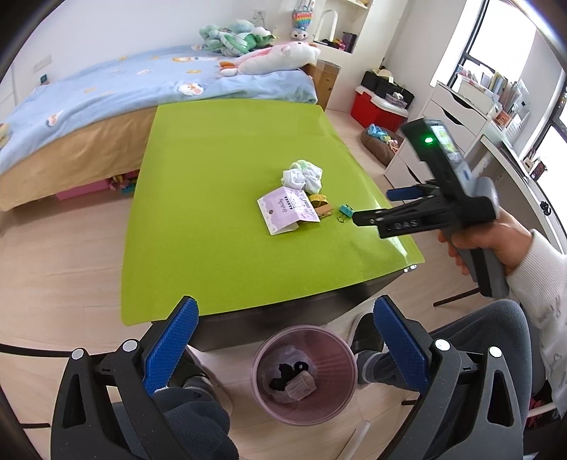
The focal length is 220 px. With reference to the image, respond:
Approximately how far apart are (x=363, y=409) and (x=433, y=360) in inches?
25.77

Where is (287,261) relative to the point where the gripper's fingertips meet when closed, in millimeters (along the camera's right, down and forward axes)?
(2, -8, 144)

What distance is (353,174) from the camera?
0.42m

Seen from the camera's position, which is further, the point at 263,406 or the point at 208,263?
the point at 263,406

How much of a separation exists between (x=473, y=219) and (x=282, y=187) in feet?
0.81

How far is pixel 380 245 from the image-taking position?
327 mm

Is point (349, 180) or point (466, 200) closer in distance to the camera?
point (466, 200)

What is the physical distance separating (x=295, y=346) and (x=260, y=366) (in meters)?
0.11

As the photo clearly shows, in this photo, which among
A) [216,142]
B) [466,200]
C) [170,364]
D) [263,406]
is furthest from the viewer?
[216,142]

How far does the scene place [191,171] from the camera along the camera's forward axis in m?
0.33

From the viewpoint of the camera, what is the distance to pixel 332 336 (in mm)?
404

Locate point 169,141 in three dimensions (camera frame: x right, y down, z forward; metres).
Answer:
(-0.241, -0.204, 0.369)

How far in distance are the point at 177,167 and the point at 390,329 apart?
1.240 feet

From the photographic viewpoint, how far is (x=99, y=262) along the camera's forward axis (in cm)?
54.3

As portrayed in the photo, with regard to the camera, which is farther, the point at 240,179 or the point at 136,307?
the point at 240,179

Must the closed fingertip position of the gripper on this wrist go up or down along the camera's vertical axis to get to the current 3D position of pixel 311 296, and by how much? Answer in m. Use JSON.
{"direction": "down", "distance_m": 0.035}

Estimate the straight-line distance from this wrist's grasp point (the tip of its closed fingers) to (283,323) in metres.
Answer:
0.28

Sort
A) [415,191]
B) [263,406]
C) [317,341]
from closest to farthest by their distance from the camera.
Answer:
[415,191] < [263,406] < [317,341]

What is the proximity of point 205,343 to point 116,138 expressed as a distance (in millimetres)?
659

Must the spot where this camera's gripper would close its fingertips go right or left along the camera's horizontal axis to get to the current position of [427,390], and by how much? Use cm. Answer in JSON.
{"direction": "right", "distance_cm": 4.5}

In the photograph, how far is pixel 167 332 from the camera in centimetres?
7.7

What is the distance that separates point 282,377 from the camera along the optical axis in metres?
0.48

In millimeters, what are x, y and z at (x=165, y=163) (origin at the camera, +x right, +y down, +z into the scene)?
(-215, -136, 330)

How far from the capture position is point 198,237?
26.5 centimetres

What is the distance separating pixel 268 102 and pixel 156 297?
1.931ft

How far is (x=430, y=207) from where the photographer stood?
0.539 feet

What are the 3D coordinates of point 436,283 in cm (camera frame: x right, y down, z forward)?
(69.7, 20.1, 82.0)
